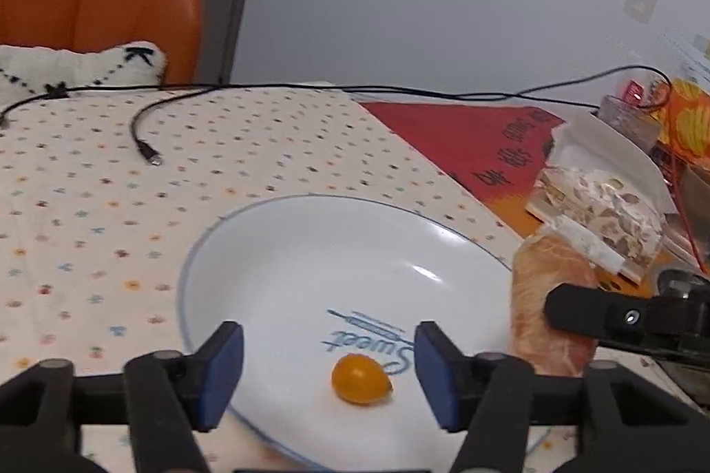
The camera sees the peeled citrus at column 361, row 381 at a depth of 0.240 metres.
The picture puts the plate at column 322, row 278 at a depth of 0.313 metres.
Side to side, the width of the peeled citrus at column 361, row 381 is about 0.026 metres.
